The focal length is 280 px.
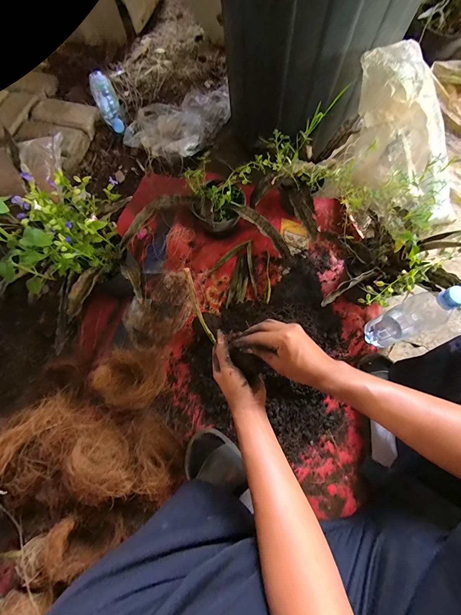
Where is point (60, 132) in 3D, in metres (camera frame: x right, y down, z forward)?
(-0.505, -0.520, 0.819)

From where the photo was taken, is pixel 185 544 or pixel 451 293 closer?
pixel 185 544

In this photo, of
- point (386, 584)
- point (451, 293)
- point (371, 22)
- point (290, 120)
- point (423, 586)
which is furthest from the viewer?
point (290, 120)

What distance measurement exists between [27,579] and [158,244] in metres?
0.692

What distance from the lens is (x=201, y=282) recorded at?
709 millimetres

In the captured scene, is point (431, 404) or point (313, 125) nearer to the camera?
point (431, 404)

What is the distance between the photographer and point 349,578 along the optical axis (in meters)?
0.310

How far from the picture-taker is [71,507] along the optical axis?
495mm

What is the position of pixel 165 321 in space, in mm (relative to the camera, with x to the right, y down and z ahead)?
(-158, 33, 667)

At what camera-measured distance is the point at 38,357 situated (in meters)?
0.699

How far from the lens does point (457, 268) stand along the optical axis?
0.716m

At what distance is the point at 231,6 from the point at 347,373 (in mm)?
744

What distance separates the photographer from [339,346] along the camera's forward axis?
2.125 ft

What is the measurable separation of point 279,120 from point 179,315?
55.0 cm

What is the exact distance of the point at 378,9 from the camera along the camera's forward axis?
488mm

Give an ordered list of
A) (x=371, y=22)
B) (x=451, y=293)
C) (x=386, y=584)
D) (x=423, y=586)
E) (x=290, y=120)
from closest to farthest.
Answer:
1. (x=423, y=586)
2. (x=386, y=584)
3. (x=451, y=293)
4. (x=371, y=22)
5. (x=290, y=120)

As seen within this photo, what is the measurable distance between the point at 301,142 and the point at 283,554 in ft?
2.458

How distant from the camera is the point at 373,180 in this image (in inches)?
27.06

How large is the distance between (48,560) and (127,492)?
0.146 m

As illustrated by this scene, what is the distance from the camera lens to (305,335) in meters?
0.377

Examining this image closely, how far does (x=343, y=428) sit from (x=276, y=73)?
781 millimetres

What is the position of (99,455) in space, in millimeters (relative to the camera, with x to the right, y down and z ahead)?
(-224, 253, 471)

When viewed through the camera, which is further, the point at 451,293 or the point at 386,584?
the point at 451,293
